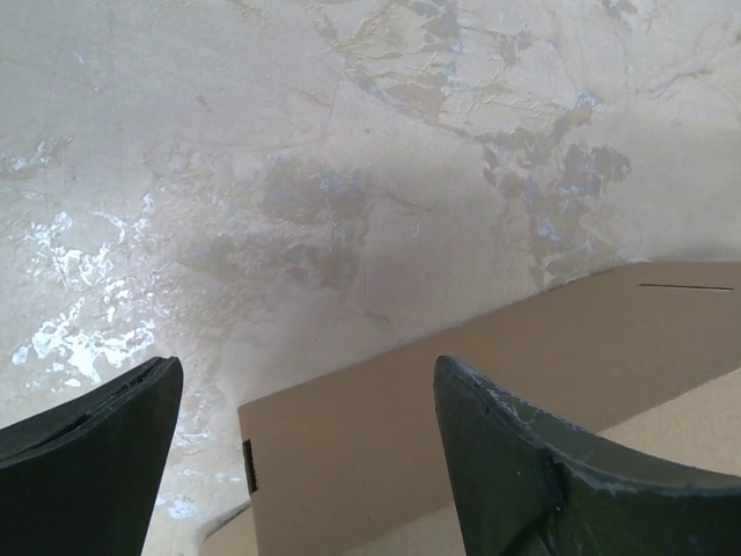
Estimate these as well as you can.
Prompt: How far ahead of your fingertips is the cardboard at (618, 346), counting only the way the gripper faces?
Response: About 5.4 centimeters, forward only.

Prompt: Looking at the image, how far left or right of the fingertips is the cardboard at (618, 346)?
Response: About 14.4 centimeters right.

